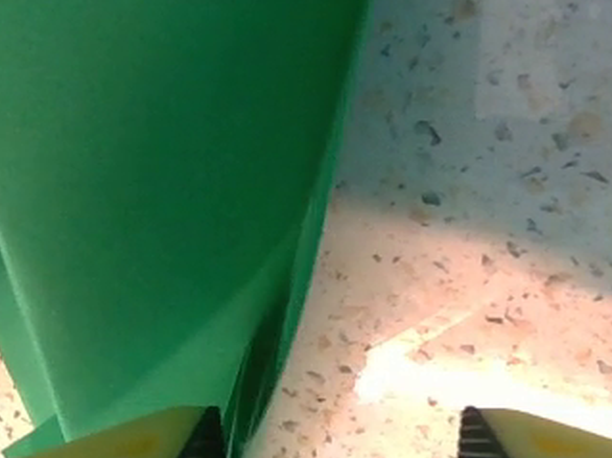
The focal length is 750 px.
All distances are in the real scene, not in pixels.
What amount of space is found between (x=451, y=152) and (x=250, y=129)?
3.2 cm

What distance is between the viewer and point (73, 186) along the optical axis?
4.68 inches

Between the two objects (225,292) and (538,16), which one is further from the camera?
(225,292)

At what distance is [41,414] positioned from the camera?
16.9cm

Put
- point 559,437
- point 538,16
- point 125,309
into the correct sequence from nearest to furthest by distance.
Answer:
point 559,437 < point 538,16 < point 125,309

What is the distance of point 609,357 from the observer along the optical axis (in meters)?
0.115

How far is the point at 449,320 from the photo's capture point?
0.124 m

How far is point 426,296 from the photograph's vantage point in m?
0.124

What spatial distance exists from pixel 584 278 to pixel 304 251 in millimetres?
45

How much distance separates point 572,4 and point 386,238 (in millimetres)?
46

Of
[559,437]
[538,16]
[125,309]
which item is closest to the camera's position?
[559,437]

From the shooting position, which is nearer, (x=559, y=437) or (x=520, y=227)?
(x=559, y=437)

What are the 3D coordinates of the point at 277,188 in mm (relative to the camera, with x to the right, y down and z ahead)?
(-5, -7, 123)

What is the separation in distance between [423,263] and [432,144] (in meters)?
0.020

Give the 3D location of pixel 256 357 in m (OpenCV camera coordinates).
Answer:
(-0.009, 0.023, 0.137)

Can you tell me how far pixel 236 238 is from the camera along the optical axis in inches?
4.96

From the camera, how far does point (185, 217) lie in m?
0.123

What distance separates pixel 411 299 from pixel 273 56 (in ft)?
0.150

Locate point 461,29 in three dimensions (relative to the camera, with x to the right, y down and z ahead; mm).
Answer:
(23, -30, 109)

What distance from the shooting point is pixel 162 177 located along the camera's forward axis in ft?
0.391

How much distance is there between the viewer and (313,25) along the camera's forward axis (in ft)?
0.365

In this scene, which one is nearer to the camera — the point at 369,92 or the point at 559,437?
the point at 559,437
